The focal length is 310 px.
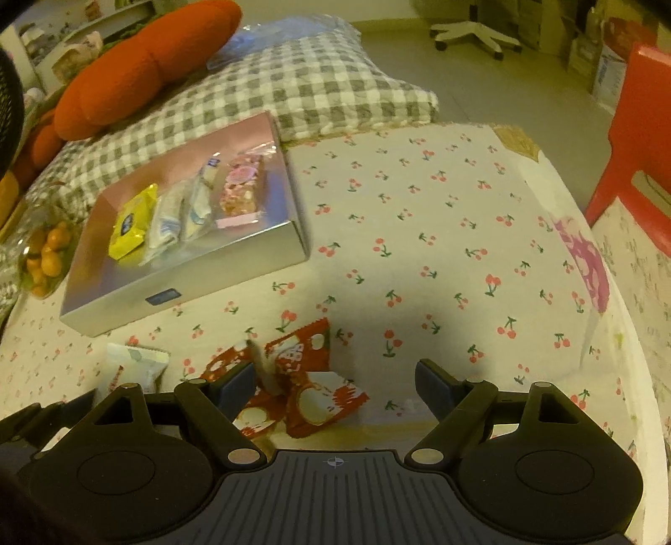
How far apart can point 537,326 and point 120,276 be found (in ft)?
1.271

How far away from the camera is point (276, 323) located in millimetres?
220

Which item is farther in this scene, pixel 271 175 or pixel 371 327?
pixel 271 175

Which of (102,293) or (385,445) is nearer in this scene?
(385,445)

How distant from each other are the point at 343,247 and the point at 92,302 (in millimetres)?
222

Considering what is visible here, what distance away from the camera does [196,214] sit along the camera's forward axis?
26.0 centimetres

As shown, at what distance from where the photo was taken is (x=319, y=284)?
0.231 metres

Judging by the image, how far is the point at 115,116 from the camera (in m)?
0.308

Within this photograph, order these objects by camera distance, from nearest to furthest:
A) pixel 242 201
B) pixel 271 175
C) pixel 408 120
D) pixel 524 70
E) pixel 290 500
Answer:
pixel 290 500 → pixel 242 201 → pixel 271 175 → pixel 408 120 → pixel 524 70

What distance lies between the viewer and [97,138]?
0.360 m

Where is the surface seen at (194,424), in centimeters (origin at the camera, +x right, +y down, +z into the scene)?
(-3.5, 3.4, 6.7)

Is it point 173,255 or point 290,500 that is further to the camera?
point 173,255

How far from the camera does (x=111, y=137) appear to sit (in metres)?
0.338

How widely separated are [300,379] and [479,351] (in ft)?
0.375

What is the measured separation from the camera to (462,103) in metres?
0.945

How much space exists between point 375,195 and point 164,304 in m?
0.206

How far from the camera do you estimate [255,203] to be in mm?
263

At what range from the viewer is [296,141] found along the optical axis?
0.337 m

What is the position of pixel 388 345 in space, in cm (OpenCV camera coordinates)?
(3.4, 3.6, 19.9)

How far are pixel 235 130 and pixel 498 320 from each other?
32.7cm

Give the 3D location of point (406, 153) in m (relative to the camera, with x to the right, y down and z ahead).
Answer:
(0.072, -0.139, 0.294)

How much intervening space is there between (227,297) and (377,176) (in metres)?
0.175

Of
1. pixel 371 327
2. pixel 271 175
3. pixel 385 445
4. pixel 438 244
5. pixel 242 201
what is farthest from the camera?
pixel 271 175
